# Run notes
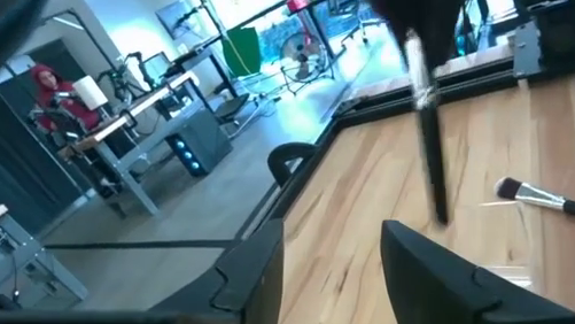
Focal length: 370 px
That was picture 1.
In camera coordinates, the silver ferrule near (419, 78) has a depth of 0.7 feet.
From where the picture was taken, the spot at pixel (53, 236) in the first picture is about 14.6 feet away.
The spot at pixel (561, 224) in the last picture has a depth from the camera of 1.0 feet.
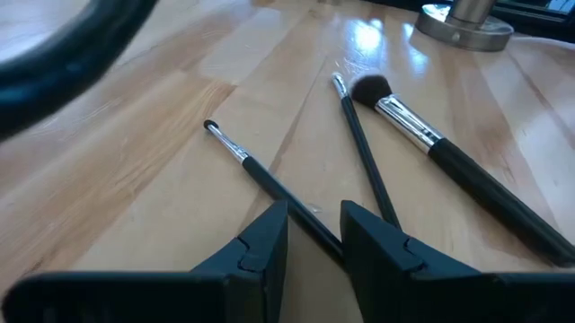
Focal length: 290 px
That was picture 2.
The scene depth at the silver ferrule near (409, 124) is 0.5 feet.
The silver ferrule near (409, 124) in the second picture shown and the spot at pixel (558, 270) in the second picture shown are 0.3 feet apart.
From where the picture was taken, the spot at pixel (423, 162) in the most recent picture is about 0.5 feet away.
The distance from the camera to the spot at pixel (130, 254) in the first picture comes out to 9.4 feet.
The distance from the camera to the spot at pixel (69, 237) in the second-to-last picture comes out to 13.4 feet.
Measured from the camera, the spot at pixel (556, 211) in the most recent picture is 0.4 feet away.
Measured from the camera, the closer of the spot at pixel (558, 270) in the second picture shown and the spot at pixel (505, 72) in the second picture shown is the spot at pixel (558, 270) in the second picture shown.
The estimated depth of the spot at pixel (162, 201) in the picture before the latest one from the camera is 11.6 feet.
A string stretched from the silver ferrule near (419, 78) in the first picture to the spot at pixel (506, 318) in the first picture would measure 0.6 feet.
